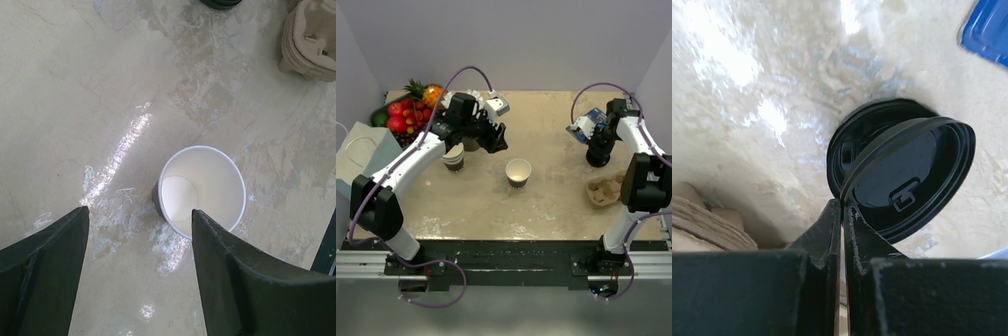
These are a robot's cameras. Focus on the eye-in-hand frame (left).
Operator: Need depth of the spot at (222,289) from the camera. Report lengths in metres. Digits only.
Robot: 0.087
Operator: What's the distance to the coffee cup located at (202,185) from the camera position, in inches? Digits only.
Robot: 13.8
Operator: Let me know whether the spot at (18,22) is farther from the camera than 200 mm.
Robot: yes
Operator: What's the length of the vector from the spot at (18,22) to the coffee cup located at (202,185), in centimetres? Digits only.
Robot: 33.1
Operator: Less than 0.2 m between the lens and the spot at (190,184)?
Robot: no
